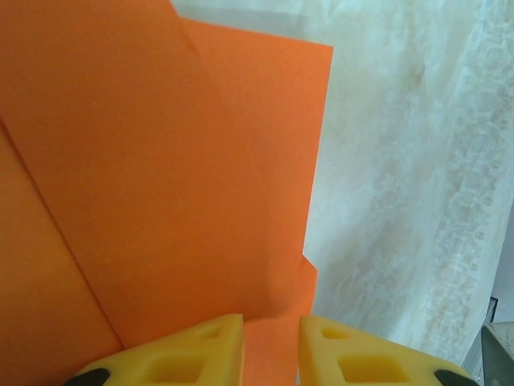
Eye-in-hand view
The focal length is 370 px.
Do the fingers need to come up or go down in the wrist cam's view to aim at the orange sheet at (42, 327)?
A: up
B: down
A
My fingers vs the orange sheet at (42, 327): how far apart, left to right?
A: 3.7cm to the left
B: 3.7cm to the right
A
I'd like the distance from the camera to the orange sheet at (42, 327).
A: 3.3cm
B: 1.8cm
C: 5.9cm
C
